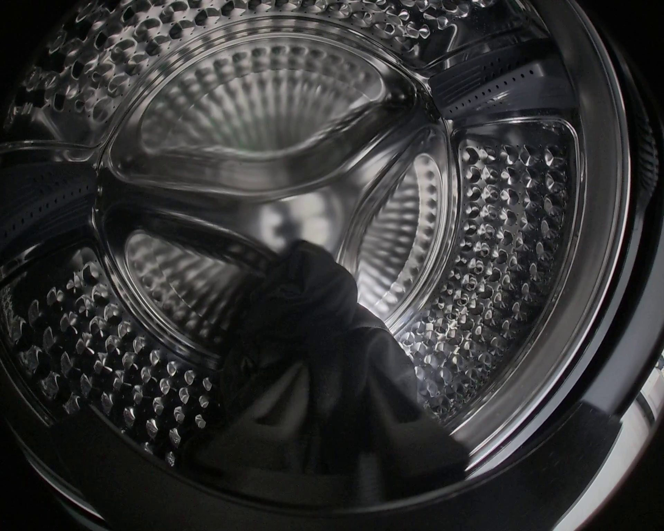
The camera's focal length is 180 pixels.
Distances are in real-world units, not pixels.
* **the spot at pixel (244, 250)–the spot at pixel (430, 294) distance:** 0.294m
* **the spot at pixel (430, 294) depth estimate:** 0.288m
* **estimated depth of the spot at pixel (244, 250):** 0.163m
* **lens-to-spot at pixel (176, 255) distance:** 0.158m
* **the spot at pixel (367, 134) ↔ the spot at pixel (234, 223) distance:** 0.161m
